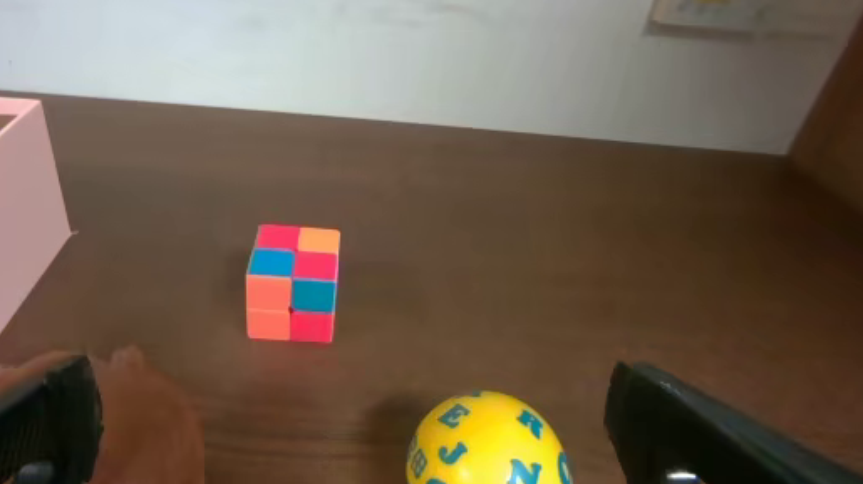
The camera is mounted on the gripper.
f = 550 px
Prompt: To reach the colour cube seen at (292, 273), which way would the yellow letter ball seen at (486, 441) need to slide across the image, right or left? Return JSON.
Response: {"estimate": "left"}

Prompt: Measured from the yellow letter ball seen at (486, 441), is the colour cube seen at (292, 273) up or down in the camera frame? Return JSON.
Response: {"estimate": "up"}

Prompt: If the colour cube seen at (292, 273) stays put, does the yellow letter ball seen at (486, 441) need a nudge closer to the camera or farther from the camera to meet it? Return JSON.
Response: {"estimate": "farther"}

